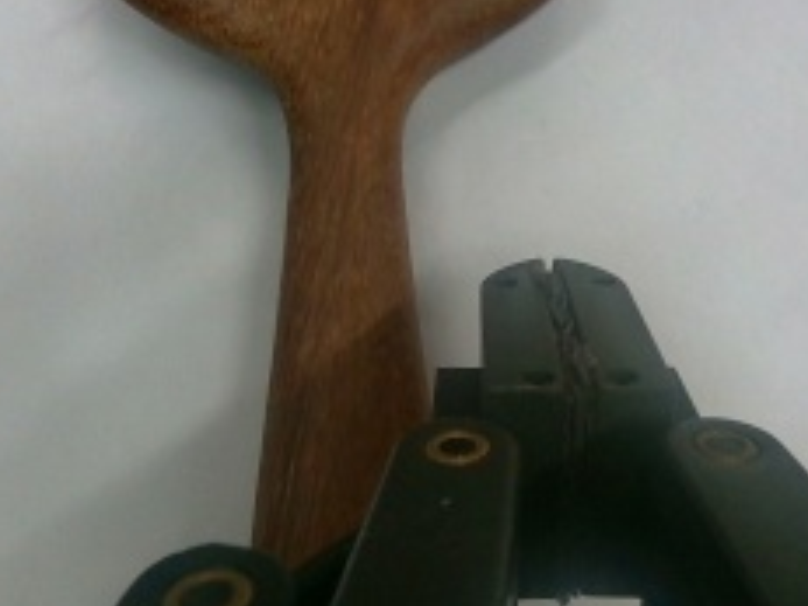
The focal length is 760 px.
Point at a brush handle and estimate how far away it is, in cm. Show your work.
Pixel: (348, 390)
Edges: (280, 315), (416, 325)
Size in pixels = sqrt((416 - 280)**2 + (325 - 315)**2) = 136 px
Physical size ~ 2.0 cm
Distance from the camera = focal length * physical size / size in pixels = 760 * 2.0 / 136 = 11.2 cm
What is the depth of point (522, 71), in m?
0.133
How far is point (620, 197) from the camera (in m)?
0.130
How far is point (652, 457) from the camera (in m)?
0.073
